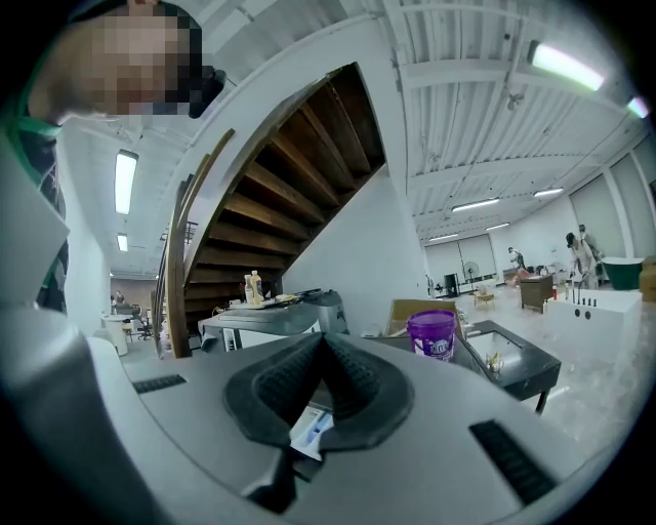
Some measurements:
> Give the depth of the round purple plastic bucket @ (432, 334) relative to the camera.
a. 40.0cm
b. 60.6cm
a
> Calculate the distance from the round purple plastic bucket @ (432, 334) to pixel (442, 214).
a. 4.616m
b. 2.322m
a
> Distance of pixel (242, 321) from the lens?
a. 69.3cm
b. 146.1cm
a
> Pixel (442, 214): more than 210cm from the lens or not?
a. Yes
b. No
a
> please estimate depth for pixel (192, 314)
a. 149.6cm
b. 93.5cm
a
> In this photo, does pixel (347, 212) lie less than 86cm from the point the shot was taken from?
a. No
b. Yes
a
